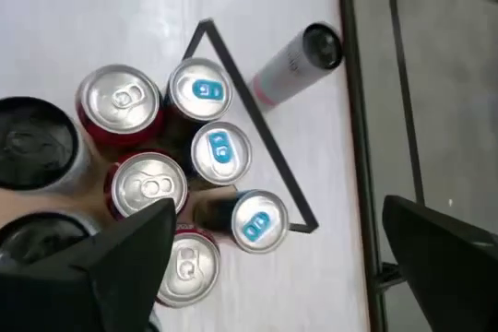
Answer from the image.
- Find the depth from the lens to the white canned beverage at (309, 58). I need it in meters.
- 0.317 m or so.
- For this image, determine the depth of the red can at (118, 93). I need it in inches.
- Roughly 8.8 in.
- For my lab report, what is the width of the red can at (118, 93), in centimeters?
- About 5.8 cm, judging by the image.
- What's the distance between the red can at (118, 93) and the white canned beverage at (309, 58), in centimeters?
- Roughly 19.4 cm in a straight line.
